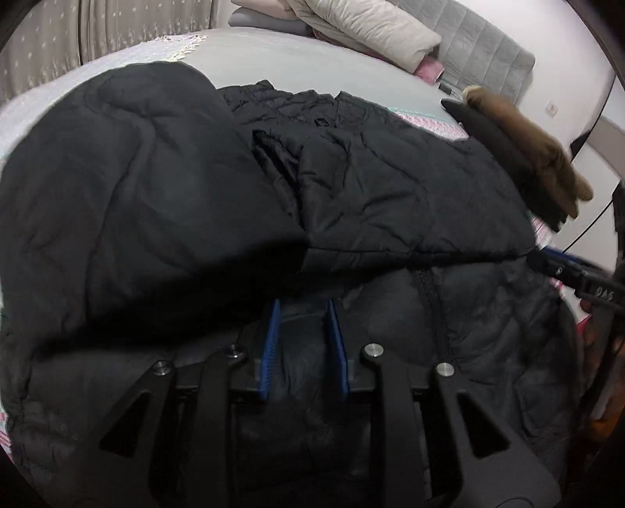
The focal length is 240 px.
I'm wondering how far point (x=312, y=256) is from point (x=230, y=331). I need it in cm. Answer in JSON.
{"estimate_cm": 5.5}
what is distance of point (x=205, y=229) to the camera
I need it in cm. Answer in JSON.
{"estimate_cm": 8.4}
Depth of point (x=180, y=351) from the viewer in cm? Answer in JSON.
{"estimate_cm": 9.4}
From the camera's point of view, which is nearer: point (x=312, y=256) or point (x=357, y=342)? Answer in JSON.
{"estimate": "point (x=357, y=342)"}
